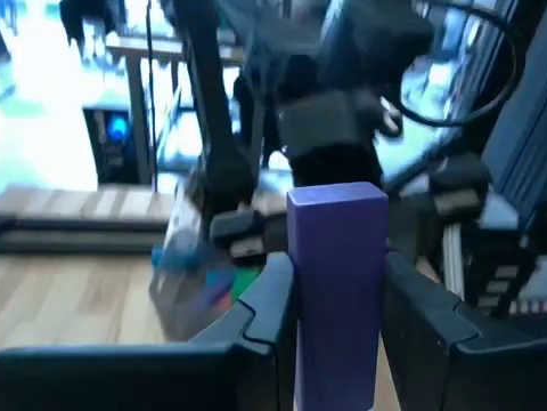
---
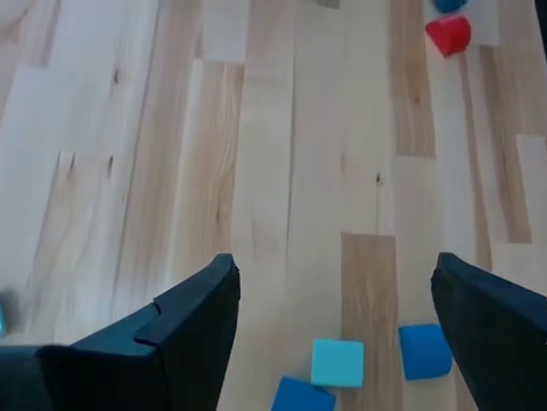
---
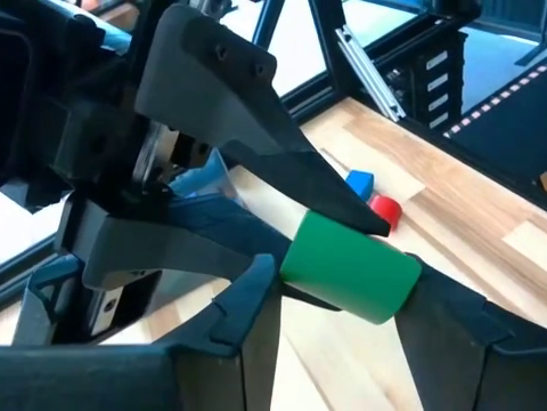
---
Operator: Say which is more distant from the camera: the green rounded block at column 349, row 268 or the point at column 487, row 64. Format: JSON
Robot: {"value": "point at column 487, row 64"}
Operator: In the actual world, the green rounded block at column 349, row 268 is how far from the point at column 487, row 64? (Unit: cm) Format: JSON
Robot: {"value_cm": 211}
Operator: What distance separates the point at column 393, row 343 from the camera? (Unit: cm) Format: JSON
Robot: {"value_cm": 31}
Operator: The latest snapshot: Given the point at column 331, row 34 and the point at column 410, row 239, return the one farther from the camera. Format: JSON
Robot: {"value": "point at column 331, row 34"}
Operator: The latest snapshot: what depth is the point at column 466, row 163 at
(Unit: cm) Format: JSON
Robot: {"value_cm": 41}
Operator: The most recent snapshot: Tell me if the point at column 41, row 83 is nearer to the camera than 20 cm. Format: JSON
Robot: {"value": true}
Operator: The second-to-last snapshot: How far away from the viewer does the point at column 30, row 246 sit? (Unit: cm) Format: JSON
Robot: {"value_cm": 27}
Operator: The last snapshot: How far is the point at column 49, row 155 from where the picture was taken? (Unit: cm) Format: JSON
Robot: {"value_cm": 11}
